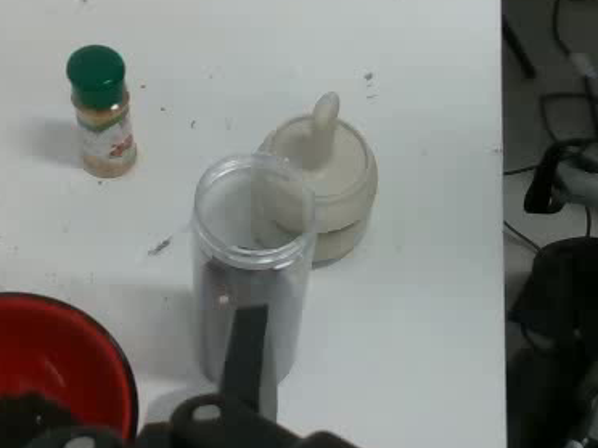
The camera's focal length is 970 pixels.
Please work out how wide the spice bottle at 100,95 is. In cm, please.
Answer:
3.3 centimetres
